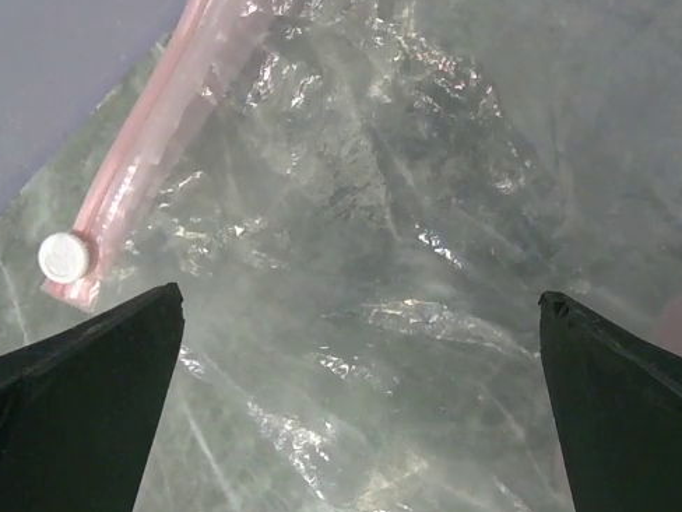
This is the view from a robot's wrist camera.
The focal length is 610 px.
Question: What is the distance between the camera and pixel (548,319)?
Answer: Looks like 0.138 m.

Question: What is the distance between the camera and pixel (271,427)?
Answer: Looks like 0.203 m.

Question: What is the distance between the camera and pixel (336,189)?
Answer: Looks like 0.198 m.

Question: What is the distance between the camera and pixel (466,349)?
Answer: Looks like 0.184 m.

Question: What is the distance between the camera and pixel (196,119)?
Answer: Looks like 0.213 m.

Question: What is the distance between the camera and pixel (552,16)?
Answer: Looks like 0.178 m.

